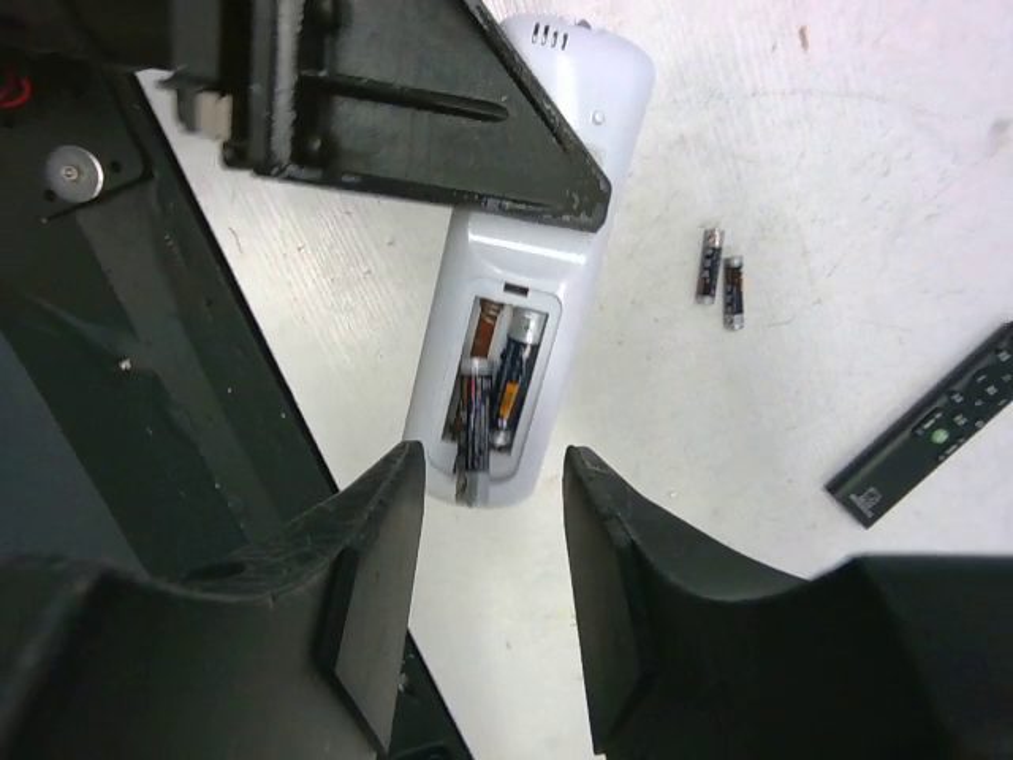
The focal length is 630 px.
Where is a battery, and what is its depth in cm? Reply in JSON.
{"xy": [518, 357], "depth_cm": 17.8}
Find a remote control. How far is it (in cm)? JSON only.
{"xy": [958, 407], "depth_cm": 37.7}
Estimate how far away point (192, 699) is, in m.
0.04
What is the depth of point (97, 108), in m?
0.33
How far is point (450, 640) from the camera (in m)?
0.42
